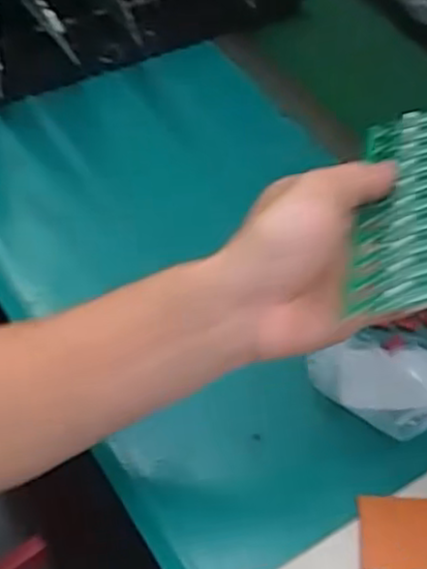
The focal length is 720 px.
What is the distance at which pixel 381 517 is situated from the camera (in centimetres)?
41.0

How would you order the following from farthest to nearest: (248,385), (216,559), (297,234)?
(248,385) → (216,559) → (297,234)

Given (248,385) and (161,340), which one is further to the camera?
(248,385)

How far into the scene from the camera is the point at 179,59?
0.753 meters

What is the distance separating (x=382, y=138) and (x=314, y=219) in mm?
127

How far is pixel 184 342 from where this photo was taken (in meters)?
0.353

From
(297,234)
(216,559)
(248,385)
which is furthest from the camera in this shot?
(248,385)

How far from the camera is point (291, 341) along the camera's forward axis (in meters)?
0.359

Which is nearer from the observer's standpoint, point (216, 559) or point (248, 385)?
point (216, 559)

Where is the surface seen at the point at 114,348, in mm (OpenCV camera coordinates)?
(-47, 33, 360)

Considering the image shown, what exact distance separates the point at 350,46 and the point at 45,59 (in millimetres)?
299

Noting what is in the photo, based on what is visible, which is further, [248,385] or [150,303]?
[248,385]

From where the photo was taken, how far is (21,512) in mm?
1189

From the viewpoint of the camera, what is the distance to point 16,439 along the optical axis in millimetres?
382

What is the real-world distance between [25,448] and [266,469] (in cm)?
14.8

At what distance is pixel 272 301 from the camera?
1.125ft

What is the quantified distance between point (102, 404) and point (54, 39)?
1.485 feet

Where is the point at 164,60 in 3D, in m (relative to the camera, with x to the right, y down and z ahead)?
(-0.043, -0.208, 0.751)

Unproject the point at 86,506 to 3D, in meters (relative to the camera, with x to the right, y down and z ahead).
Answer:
(-0.208, 0.366, 1.177)

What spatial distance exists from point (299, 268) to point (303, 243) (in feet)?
0.038

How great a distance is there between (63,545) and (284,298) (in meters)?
0.957

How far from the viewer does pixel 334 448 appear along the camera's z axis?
0.450 meters

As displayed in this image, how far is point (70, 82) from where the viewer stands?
0.737 meters
